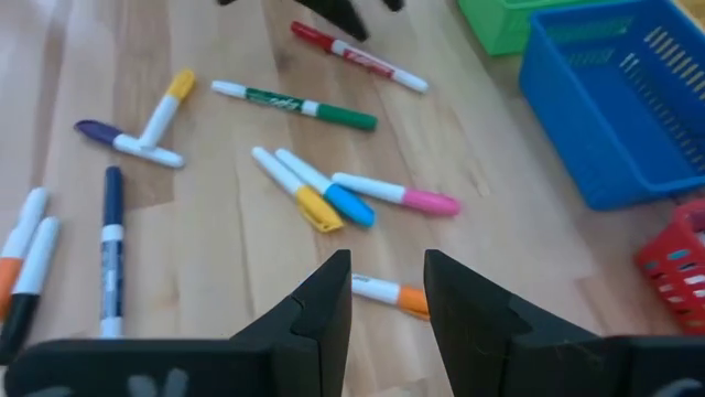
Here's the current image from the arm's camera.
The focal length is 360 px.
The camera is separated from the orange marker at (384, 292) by 21 centimeters.
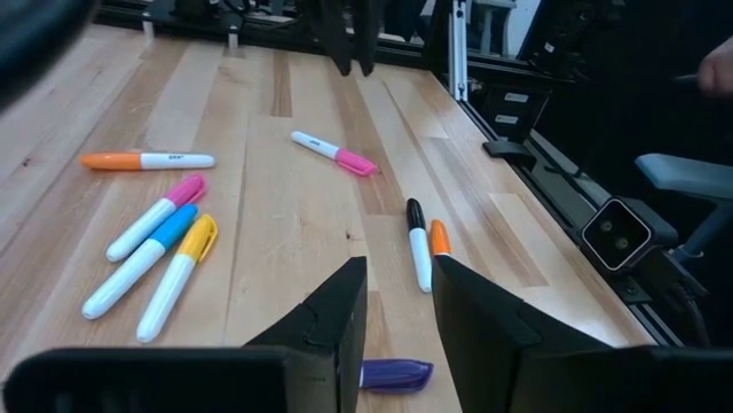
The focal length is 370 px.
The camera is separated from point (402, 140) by 40 centimeters.
